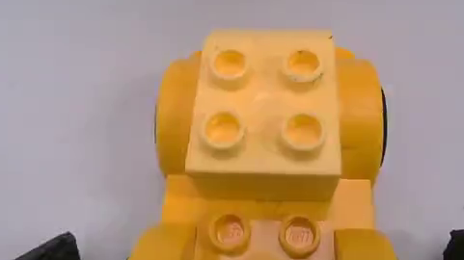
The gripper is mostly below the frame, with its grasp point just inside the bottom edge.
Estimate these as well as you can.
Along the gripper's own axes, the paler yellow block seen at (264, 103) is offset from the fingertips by 0 mm to the left, 39 mm up and 5 mm forward.
